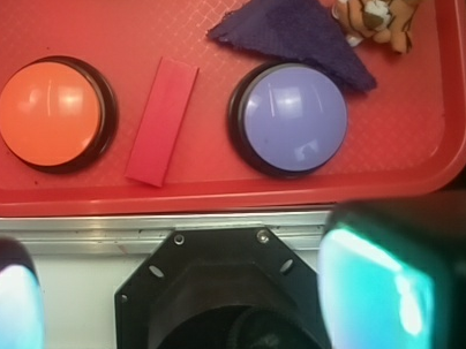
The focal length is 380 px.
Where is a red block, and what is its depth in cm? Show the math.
Pixel: (162, 121)
Edges: (142, 182), (180, 63)
Size in pixels = √((180 − 142)² + (182 − 63)²) = 125 px
Physical size ≈ 9.2 cm
Distance = focal length × physical size ÷ size in pixels = 380 × 9.2 ÷ 125 = 28.0 cm
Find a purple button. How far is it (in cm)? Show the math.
Pixel: (294, 115)
Edges: (231, 120), (347, 120)
Size in pixels = 347 − 231 = 116 px
Physical size ≈ 8.1 cm
Distance = focal length × physical size ÷ size in pixels = 380 × 8.1 ÷ 116 = 26.5 cm
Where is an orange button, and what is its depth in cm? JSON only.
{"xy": [51, 113], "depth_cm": 25.8}
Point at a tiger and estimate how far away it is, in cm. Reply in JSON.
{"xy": [383, 13], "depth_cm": 26.1}
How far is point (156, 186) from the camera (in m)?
0.28
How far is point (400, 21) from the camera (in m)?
0.27
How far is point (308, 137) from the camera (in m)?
0.26
